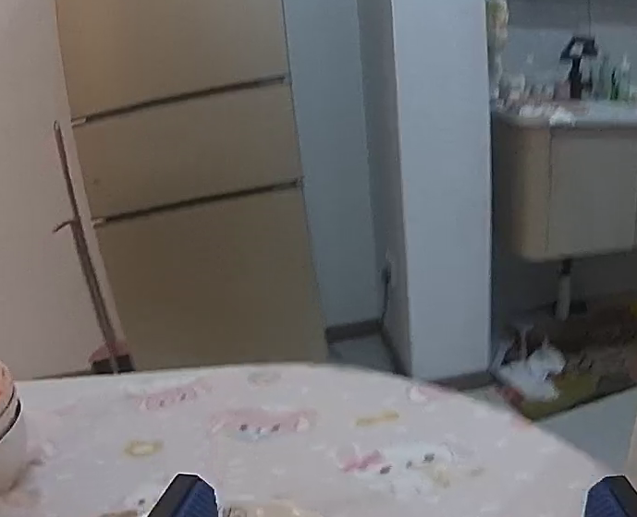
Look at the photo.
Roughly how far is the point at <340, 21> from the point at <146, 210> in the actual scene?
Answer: 87.5 cm
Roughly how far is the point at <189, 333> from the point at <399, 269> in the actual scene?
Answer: 60.7 cm
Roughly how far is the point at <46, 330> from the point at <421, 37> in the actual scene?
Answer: 156.0 cm
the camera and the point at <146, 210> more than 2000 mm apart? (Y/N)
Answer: N
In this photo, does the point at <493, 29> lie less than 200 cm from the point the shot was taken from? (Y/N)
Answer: Y
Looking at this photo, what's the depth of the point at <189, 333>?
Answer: 141.9 cm
